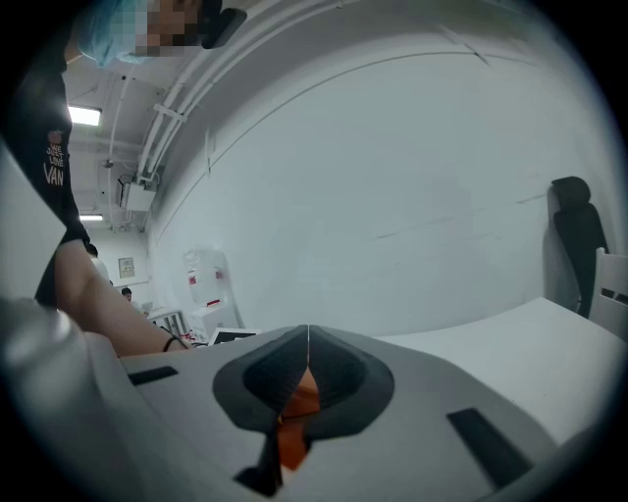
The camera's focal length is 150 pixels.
Between pixel (432, 220) and pixel (183, 283), which is at greater depth?
Options: pixel (183, 283) | pixel (432, 220)
Answer: pixel (183, 283)
How far away from the viewer does pixel (225, 339) sit?
Options: 0.023 metres | 0.084 metres | 0.044 metres | 0.160 metres
Answer: 0.160 metres
What's the distance to pixel (353, 114) from the camera position?
Options: 0.608 metres | 0.431 metres
Answer: 0.608 metres
How long would a straight line from pixel (219, 284) to pixel (353, 114) be?
Options: 0.755 metres | 1.416 metres
Answer: 1.416 metres
Determine whether pixel (219, 284) is located at a distance greater than 0.73 metres from the camera.
Options: No | Yes
Answer: Yes
